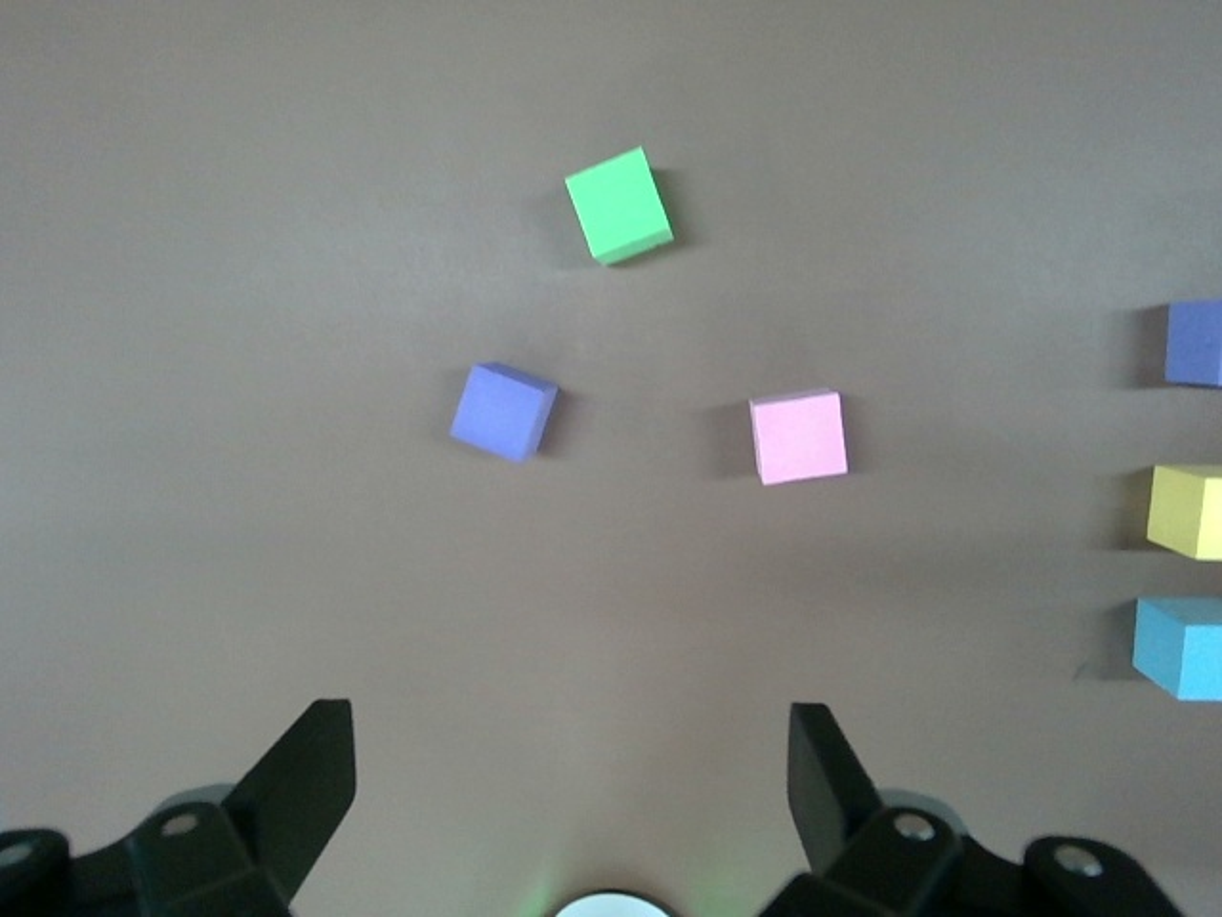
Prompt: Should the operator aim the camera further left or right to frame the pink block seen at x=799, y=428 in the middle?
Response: Right

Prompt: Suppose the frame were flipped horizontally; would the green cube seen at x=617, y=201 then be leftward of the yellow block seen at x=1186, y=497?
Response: No

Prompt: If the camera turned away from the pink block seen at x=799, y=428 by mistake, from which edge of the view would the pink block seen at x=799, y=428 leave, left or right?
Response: Right

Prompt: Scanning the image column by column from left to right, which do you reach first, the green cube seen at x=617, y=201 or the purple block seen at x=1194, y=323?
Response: The green cube

